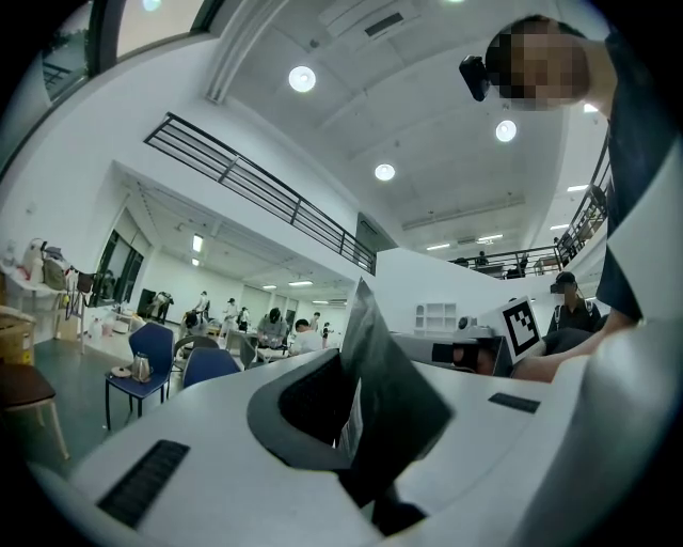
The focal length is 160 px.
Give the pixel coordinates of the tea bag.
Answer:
(391,397)

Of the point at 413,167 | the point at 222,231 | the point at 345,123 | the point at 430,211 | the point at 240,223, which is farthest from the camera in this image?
the point at 430,211

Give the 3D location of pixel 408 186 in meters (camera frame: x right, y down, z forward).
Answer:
(2.579, -3.324, 5.662)

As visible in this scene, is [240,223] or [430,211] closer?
[240,223]

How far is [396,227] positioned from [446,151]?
4.04 meters

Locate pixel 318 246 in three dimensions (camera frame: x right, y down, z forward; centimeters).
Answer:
(-56.2, -58.6, 375.5)

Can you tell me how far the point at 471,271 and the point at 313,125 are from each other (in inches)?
245.65

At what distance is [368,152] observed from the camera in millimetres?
4679

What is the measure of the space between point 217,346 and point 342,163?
18.867 ft

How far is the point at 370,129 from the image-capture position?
396.6 centimetres

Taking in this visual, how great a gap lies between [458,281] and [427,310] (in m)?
1.12

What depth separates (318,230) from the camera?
426.3 centimetres

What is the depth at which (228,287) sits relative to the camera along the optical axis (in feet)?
21.43

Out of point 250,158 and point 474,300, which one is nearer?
point 250,158

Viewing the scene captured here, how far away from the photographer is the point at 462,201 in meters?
5.58

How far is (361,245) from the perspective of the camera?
5466mm

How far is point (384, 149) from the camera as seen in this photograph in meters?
4.47

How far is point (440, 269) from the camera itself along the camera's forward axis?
410.8cm
